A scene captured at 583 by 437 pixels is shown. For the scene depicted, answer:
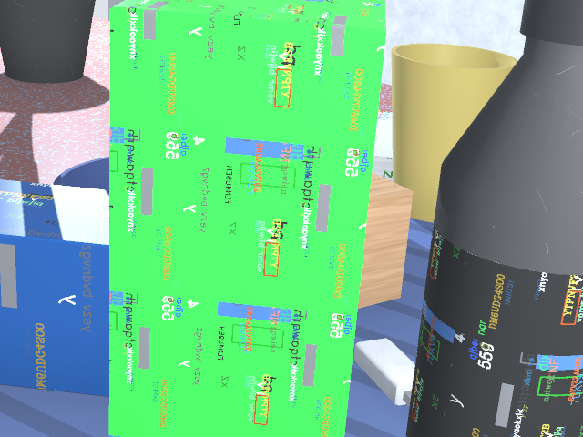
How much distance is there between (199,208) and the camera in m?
0.277

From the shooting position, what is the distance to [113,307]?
0.955 feet

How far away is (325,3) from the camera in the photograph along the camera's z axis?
294 millimetres

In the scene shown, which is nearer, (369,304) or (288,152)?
(288,152)

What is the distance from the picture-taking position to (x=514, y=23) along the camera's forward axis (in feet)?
11.439

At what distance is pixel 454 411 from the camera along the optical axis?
1.004ft

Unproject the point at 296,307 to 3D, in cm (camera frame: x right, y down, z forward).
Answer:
(0.2, 2.7, 28.6)

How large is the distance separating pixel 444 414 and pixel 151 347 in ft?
0.317

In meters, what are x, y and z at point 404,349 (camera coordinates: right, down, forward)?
(0.056, 0.064, 0.469)

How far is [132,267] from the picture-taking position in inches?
11.26

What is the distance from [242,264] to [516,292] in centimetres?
8.1

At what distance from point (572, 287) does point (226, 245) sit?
0.335 feet

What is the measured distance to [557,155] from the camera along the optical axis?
274 millimetres

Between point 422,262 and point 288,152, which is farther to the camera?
point 422,262

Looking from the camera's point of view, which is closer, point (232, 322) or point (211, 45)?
point (211, 45)

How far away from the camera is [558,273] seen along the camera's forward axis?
0.913ft

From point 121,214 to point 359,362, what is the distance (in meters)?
0.198
